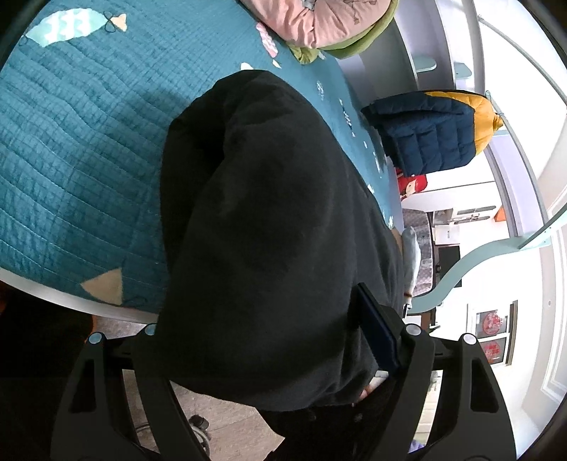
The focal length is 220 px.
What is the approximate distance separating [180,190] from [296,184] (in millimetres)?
97

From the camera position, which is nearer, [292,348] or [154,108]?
[292,348]

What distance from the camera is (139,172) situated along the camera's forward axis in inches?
5.16

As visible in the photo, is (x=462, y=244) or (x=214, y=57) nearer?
(x=214, y=57)

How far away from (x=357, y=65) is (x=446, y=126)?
56.1 centimetres

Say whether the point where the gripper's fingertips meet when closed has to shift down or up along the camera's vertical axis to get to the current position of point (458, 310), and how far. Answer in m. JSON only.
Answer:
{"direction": "down", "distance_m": 0.910}

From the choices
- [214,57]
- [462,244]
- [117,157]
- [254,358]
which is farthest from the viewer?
[462,244]

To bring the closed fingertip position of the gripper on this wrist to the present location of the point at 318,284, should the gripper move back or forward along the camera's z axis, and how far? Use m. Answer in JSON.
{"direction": "back", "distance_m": 0.042}

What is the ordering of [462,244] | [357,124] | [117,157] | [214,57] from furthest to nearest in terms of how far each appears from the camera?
[462,244]
[357,124]
[214,57]
[117,157]

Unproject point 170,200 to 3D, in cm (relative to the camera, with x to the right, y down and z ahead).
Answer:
(-8.4, -2.0, 14.4)

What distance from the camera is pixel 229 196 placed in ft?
0.29

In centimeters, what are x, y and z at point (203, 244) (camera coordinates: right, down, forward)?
(-3.2, 0.6, 8.0)

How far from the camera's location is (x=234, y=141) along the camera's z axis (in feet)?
0.32

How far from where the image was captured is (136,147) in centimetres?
12.8

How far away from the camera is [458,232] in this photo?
1970 millimetres

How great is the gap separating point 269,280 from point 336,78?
0.93 m

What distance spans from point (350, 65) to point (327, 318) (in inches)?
47.76

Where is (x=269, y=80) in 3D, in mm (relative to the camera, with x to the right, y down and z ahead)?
(-10, -95, 115)

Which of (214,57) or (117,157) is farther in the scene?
(214,57)

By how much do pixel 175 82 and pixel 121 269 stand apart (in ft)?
0.57

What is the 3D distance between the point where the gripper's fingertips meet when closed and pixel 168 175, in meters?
0.12

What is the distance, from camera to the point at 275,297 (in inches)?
3.04

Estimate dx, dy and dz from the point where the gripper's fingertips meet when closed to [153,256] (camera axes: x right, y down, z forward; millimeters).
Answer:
(-95, -14, 6)

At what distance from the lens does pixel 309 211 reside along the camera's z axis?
90mm

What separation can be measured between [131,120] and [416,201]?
2.23m

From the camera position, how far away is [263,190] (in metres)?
0.09

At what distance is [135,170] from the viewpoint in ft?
0.42
